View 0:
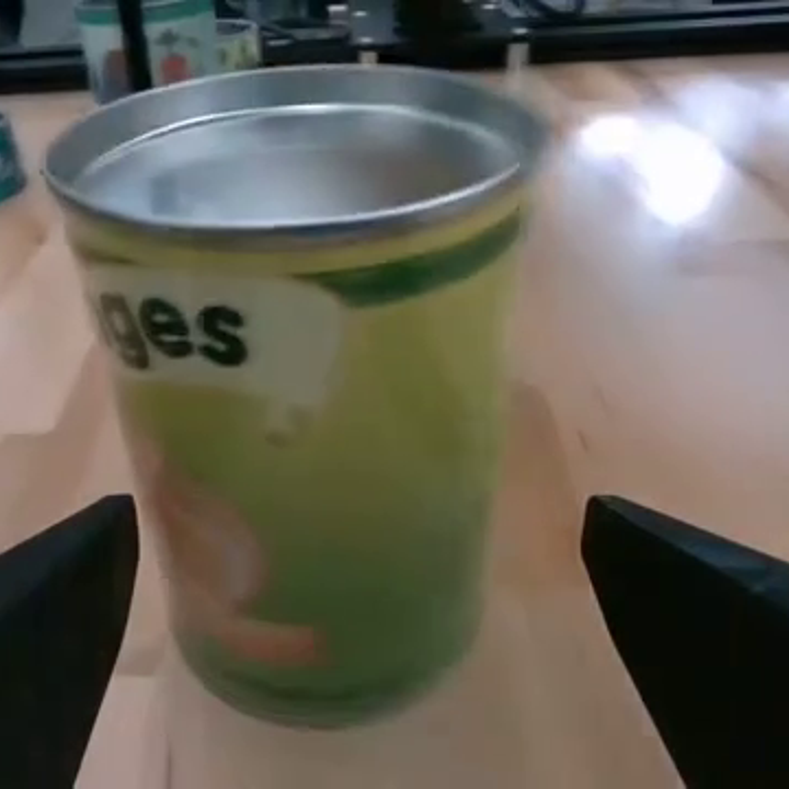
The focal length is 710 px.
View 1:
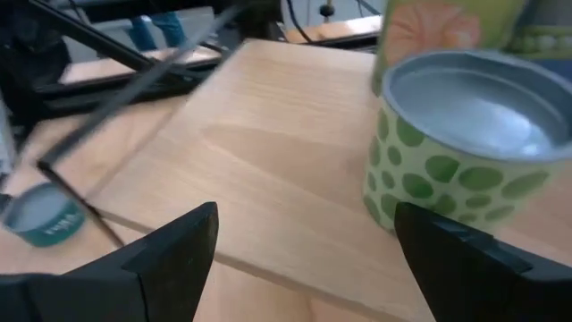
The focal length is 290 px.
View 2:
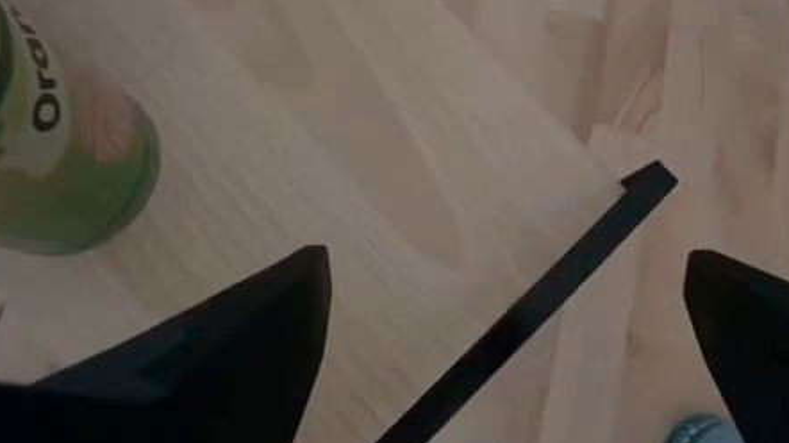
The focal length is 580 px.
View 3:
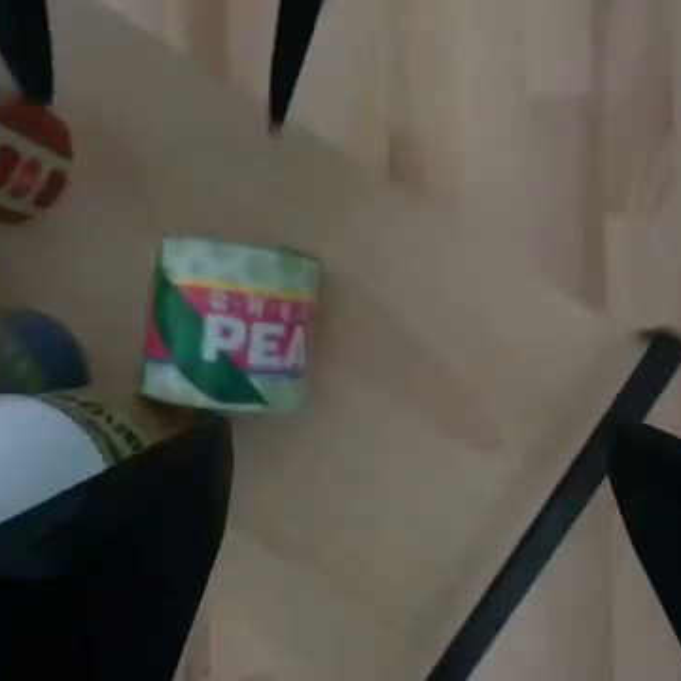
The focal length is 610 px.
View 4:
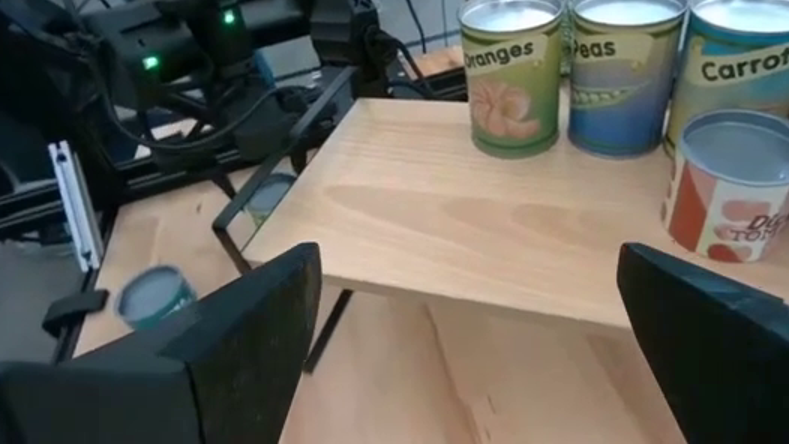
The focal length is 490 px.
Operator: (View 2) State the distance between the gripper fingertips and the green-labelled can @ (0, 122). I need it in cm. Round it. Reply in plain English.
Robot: Estimated at 12 cm.
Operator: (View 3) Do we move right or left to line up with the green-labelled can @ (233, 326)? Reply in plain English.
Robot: Looks like left.
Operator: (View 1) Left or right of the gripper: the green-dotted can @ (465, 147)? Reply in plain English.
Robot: It's right for the green-dotted can @ (465, 147).
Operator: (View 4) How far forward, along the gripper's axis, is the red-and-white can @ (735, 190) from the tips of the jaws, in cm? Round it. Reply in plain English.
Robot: It's 12 cm.
